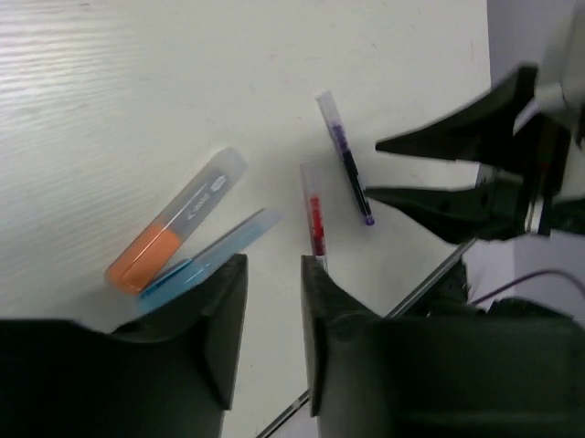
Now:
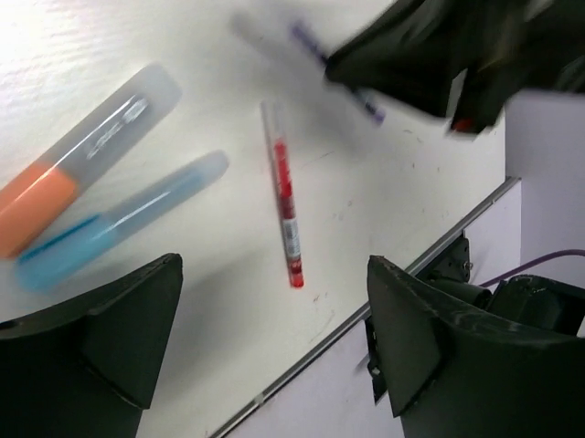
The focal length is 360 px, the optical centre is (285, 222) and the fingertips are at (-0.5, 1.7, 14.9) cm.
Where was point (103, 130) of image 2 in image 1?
[198, 198]
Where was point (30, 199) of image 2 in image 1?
[153, 250]
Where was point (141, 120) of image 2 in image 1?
[221, 189]
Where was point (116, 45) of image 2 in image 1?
[202, 136]
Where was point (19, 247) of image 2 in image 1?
[142, 287]
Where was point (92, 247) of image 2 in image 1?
[187, 286]
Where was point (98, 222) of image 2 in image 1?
[191, 266]
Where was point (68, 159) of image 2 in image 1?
[175, 220]
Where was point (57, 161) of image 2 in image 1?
[168, 222]
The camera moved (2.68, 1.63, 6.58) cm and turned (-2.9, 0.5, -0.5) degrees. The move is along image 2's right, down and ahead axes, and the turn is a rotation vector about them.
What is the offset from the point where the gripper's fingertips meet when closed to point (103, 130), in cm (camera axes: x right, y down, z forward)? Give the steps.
In image 1: (198, 198)
Lens distortion: small
Without the rotation = (198, 198) rotated by (2.9, -0.5, 0.5) degrees = (195, 179)
Parallax in x = 195 - 103 = 92 px
Pixels from centre = 195 - 285 = -90 px
Depth = (focal length * move right - pixels from centre * move ahead) / parallax = (360 * 2.68 - (-90) * 6.58) / 92 = (964.8 - (-592.2)) / 92 = 1557 / 92 = 16.9 cm
Right of the camera = (x - centre x) * depth / focal length = (103 - 285) * 16.9 / 360 = -8.5 cm
Down from the camera = (y - centre y) * depth / focal length = (130 - 222) * 16.9 / 360 = -4.3 cm
Offset = (right, down, depth) - fingertips = (-8.5, -4.3, 16.9) - (-0.5, 1.7, 14.9) = (-8.0, -6.0, 2.0) cm
Between the fingers? no
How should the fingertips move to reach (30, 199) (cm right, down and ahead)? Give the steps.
In image 1: (153, 250)
Lens distortion: small
Without the rotation = (153, 250) rotated by (2.9, -0.5, 0.5) degrees = (150, 231)
Parallax in x = 150 - 30 = 120 px
Pixels from centre = 150 - 285 = -135 px
Depth = (focal length * move right - pixels from centre * move ahead) / parallax = (360 * 2.68 - (-135) * 6.58) / 120 = (964.8 - (-888.3)) / 120 = 1853.1 / 120 = 15.4 cm
Right of the camera: about -11.1 cm
Down from the camera: about -1.0 cm
Offset = (right, down, depth) - fingertips = (-11.1, -1.0, 15.4) - (-0.5, 1.7, 14.9) = (-10.6, -2.7, 0.5) cm
Between the fingers? no
